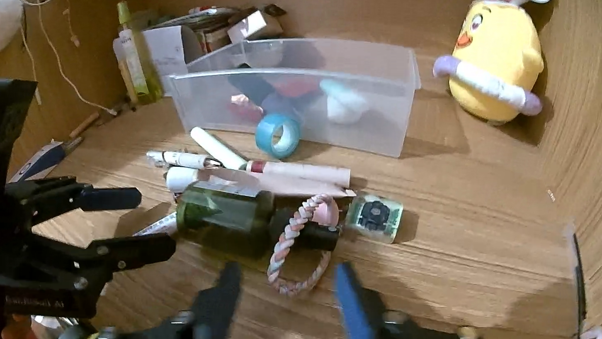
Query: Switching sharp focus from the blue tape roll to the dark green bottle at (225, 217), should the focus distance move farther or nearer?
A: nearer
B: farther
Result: A: nearer
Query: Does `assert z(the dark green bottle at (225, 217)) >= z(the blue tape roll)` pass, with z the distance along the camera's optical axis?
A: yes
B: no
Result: B: no
